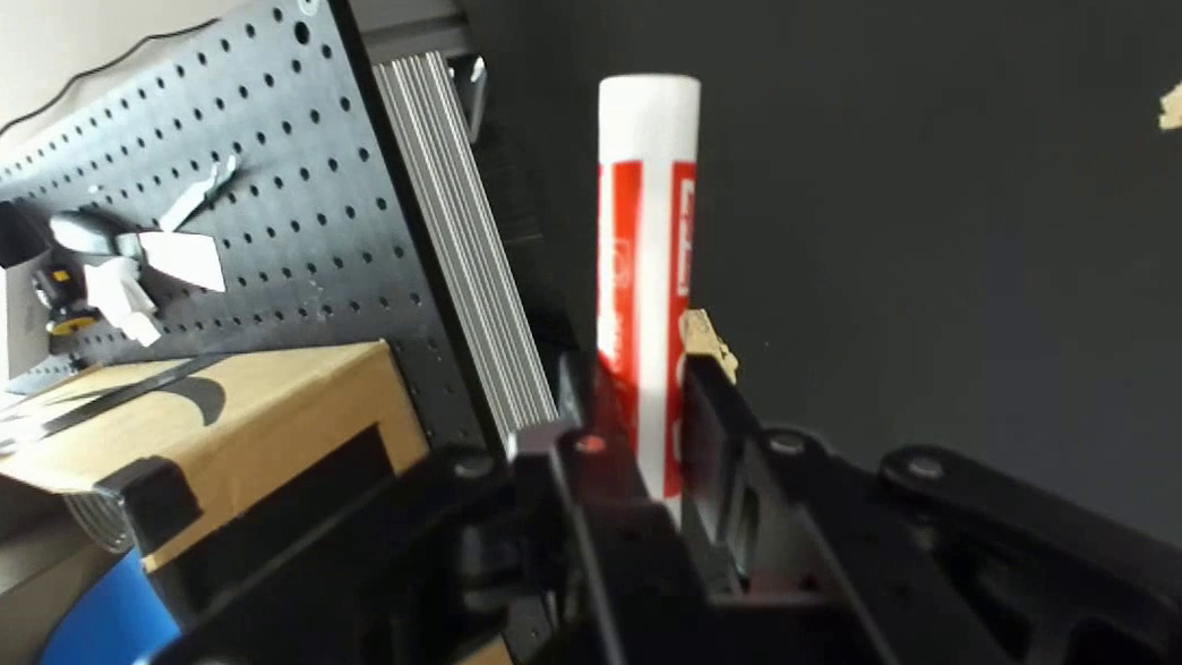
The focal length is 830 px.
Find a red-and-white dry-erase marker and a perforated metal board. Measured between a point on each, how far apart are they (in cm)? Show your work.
Red-and-white dry-erase marker: at (648, 101), depth ≈ 14.4 cm
Perforated metal board: at (260, 95), depth ≈ 41.9 cm
Difference across the image ≈ 16.0 cm
Depth difference = 41.9 - 14.4 = 27.5 cm
Straight-line distance = √(difference across the image² + depth difference²) = √(16.0² + 27.5²) = 31.8 cm
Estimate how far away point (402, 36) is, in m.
0.408
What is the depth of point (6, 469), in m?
0.399
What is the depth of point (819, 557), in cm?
9.5
